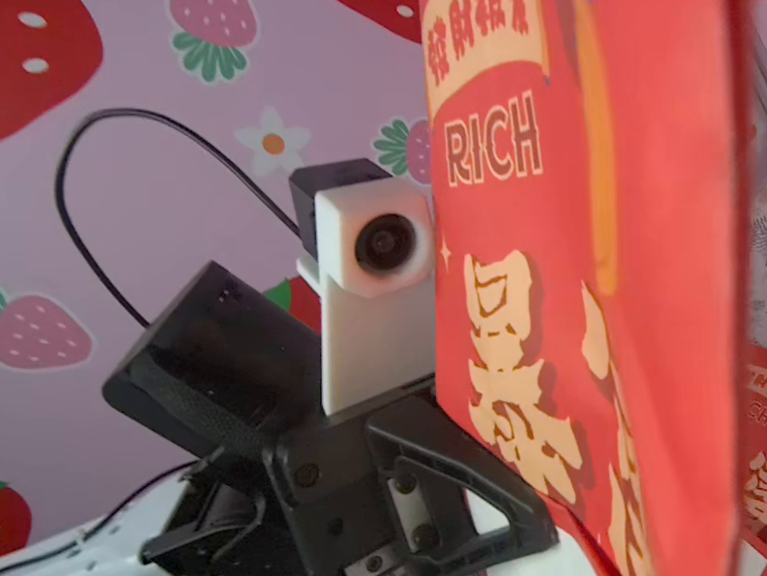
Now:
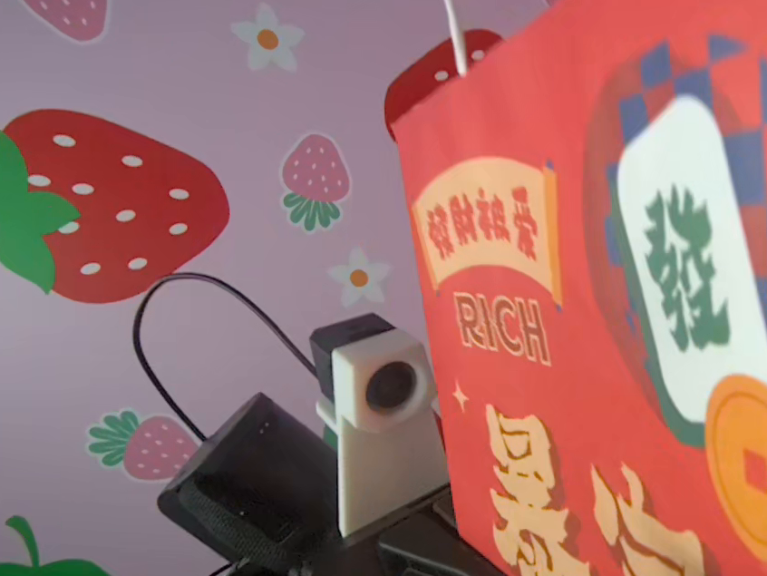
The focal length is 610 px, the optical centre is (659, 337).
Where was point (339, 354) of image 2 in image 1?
moved
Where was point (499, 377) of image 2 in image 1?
[482, 216]
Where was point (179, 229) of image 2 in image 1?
[36, 65]
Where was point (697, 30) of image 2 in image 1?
out of view
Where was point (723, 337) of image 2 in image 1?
moved
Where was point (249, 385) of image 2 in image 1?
[145, 264]
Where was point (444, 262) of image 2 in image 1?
moved
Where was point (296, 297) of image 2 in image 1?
[198, 162]
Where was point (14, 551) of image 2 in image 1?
out of view
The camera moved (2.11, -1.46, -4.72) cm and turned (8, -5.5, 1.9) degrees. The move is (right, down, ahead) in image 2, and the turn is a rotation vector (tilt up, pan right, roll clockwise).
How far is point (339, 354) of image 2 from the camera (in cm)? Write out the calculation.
Same point in image 1: it moved, so can't triangulate
Estimated depth: about 23.6 cm
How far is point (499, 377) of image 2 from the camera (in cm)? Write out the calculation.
Same point in image 1: (482, 216)
Lens distortion: small, but non-square pixels can throw off triangulation
Estimated depth: about 17.6 cm
